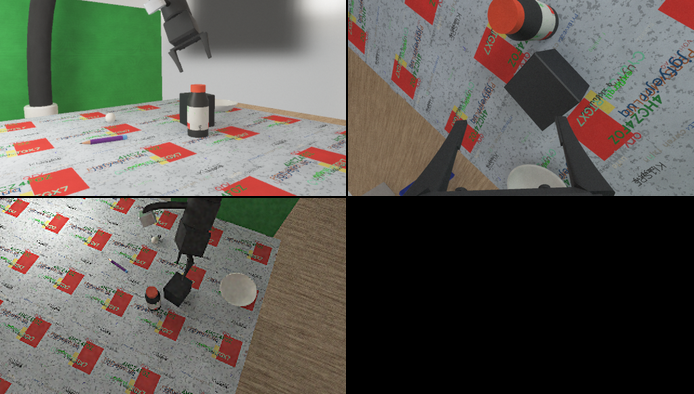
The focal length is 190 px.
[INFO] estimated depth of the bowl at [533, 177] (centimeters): 32.2
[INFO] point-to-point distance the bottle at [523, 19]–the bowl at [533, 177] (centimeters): 25.8
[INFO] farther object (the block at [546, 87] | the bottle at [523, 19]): block
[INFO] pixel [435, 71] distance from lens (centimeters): 36.1
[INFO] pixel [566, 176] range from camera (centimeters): 29.6
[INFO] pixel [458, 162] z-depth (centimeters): 188.4
